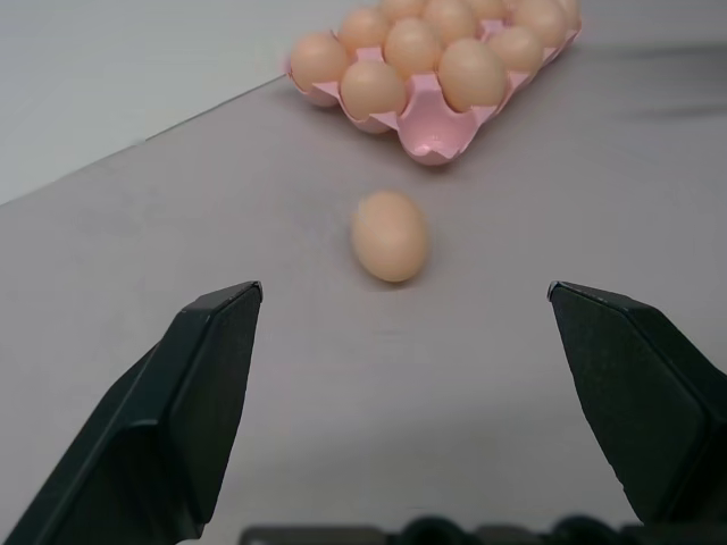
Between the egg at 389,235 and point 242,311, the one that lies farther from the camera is the egg at 389,235.
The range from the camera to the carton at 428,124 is 287 millimetres.
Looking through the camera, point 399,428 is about 188 millimetres away.
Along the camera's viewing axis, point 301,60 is 279 millimetres out.
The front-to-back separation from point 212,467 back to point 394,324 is 146 millimetres.
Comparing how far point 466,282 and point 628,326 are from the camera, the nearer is point 628,326.
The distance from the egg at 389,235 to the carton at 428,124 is 114 millimetres.
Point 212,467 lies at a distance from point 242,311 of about 29 millimetres.
